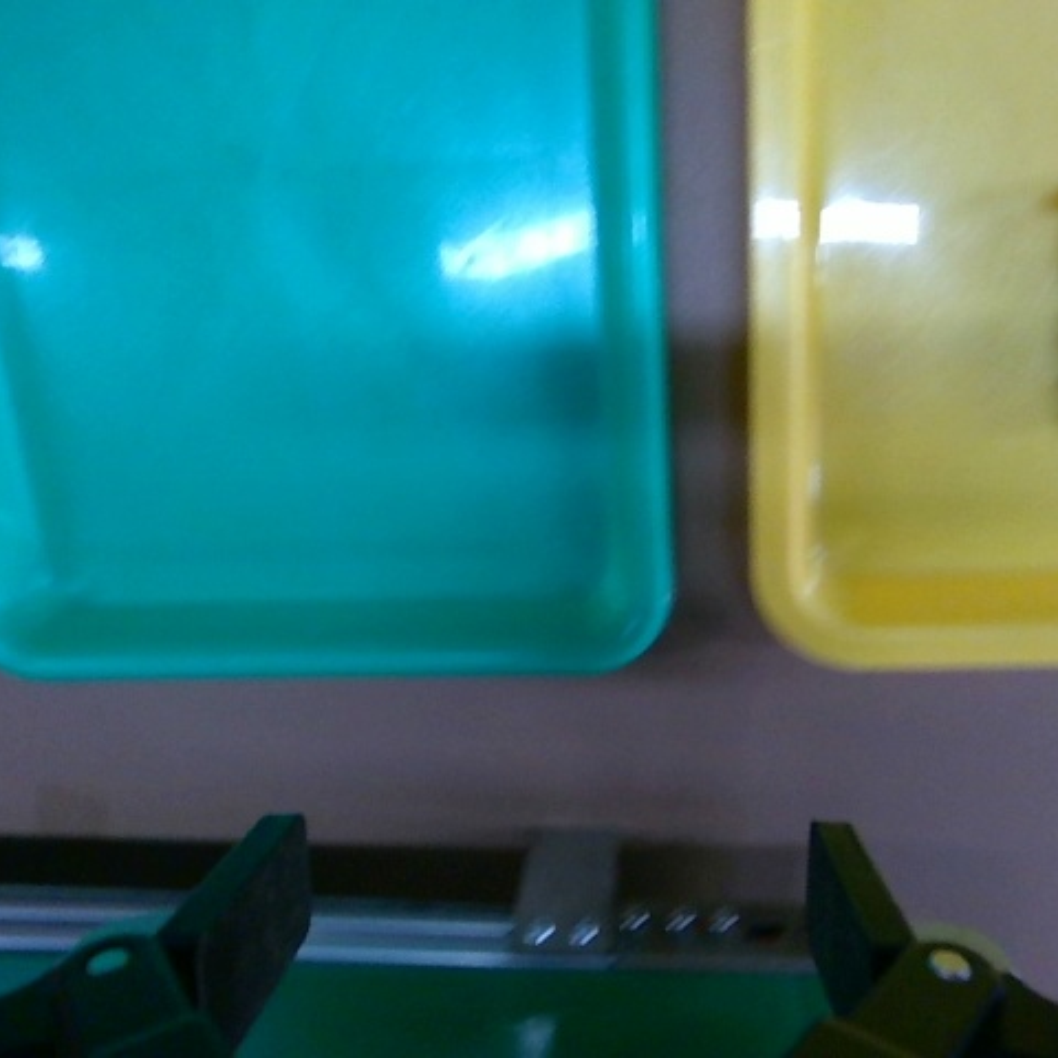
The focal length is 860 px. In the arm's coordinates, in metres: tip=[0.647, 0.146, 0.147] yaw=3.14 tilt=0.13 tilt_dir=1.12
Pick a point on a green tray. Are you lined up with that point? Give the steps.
Green tray: at (285, 329)
Where the gripper would land: (609, 617)
Offset right in the image ≈ -0.109 m
Offset up in the image ≈ 0.097 m
Image right, in the arm's axes = (cos(yaw), sin(yaw)) = (cos(3.14), sin(3.14)) = (-1.000, 0.002)
Image up, in the arm's axes = (-sin(yaw), cos(yaw)) = (-0.002, -1.000)
Move = offset right · image right + offset up · image up = -0.109 · (-1.000, 0.002) + 0.097 · (-0.002, -1.000) = (0.109, -0.097) m
New position = tip + move = (0.647, 0.146) + (0.109, -0.097) = (0.756, 0.049) m
Length of the move = √(0.109² + (-0.097)²) = 0.146 m
Lined up (within 0.02 m)? 0.146 ≥ 0.02, so no
